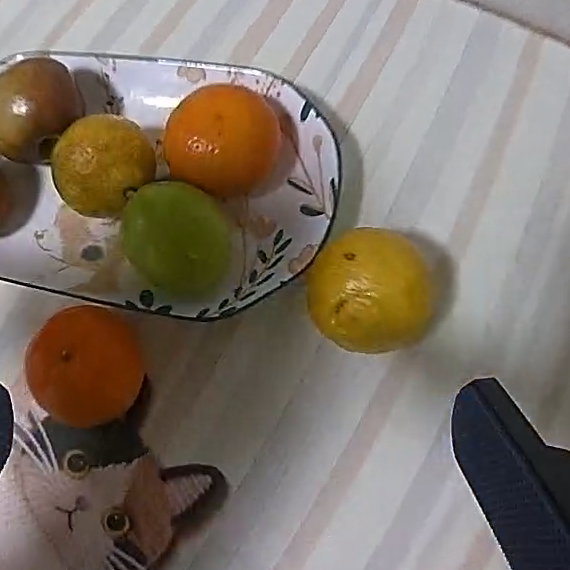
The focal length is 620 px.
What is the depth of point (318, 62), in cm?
40.1
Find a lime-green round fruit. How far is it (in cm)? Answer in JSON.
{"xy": [177, 240], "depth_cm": 30.3}
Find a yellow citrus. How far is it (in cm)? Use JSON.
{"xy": [370, 290], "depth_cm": 27.6}
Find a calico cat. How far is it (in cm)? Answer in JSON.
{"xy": [81, 512], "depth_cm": 30.3}
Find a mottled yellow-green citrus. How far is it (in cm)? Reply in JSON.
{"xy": [102, 165], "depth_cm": 32.1}
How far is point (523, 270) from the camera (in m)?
0.324
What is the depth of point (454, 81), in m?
0.381
